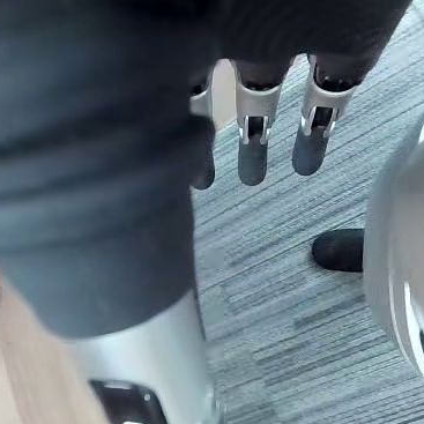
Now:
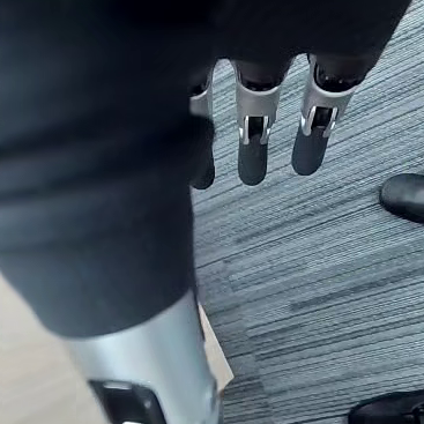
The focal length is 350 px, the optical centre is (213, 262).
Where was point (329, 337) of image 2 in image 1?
[338, 353]
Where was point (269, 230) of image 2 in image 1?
[264, 249]
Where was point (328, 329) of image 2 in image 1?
[336, 344]
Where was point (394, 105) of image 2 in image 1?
[368, 117]
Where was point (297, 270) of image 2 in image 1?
[297, 286]
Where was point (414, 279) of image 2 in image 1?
hidden
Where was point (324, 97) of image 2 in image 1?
on the gripper
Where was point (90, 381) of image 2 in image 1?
on the gripper
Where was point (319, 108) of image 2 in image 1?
on the gripper
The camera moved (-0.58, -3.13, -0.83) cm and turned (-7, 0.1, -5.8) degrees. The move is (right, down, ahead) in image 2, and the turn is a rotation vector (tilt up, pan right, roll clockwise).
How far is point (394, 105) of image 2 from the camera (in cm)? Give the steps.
Match in image 1: (368, 117)
Lens distortion: small
Corrected for the turn = (368, 117) rotated by (7, -0.1, 5.8) degrees = (393, 82)
Shift in y = 82 − 105 = -23 px
Pixels from centre = 82 − 262 = -180 px
Depth = (focal length × move down − pixels from centre × move ahead) / shift = (350 × (-3.13) − (-180) × (-0.83)) / (-23) = (-1095.5 − 149.4) / (-23) = -1244.9 / (-23) = 54.1 cm
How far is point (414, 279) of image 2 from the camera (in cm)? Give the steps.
Match in image 1: hidden, so can't triangulate
Depth by eye ≈ 53.8 cm
